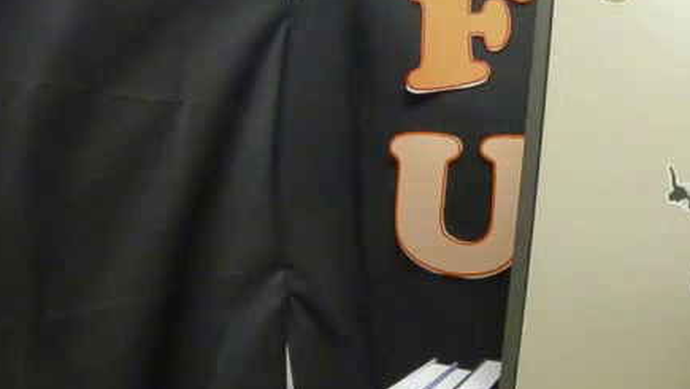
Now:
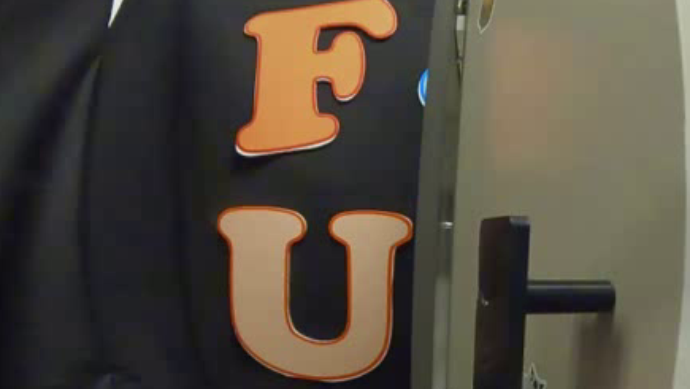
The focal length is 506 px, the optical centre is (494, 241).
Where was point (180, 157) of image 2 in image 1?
[357, 95]
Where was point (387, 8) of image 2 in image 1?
out of view
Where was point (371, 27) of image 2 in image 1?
out of view
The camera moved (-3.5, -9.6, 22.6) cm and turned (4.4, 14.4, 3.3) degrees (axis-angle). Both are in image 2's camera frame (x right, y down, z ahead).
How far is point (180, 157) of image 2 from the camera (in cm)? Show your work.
Same point in image 1: (357, 95)
Lens distortion: too large to triangulate
Estimated depth ≈ 70.2 cm
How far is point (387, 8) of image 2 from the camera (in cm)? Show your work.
Same point in image 1: out of view, so can't triangulate
Estimated depth ≈ 73.1 cm
